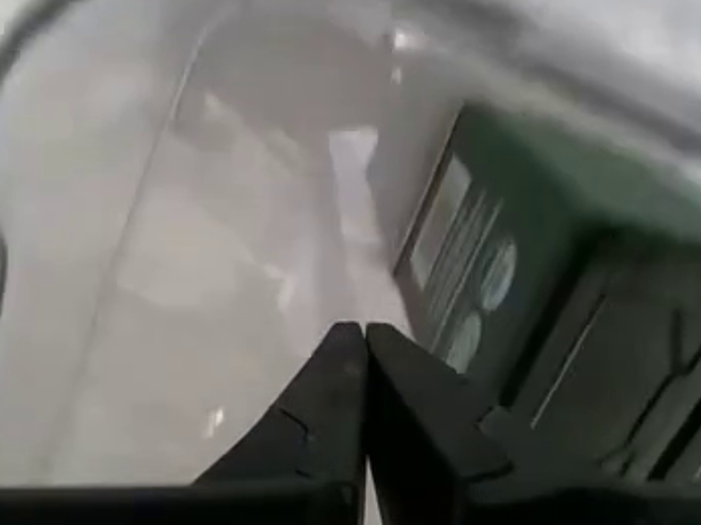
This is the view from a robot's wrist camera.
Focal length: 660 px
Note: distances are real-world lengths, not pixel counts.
**Question:** How much is the distance from the spot at pixel x=154, y=130 to the spot at pixel x=425, y=75? No need to be exact.
**Answer:** 7 centimetres

**Question:** Can you tell if the spot at pixel x=154, y=130 is more than 30 centimetres away from the camera? Answer yes or no.
**Answer:** no

**Question:** Is the spot at pixel x=425, y=75 less than 31 centimetres from the camera? Answer yes or no.
**Answer:** yes

**Question:** Depth to the spot at pixel x=146, y=118, please. No need to be exact.
**Answer:** 17 centimetres

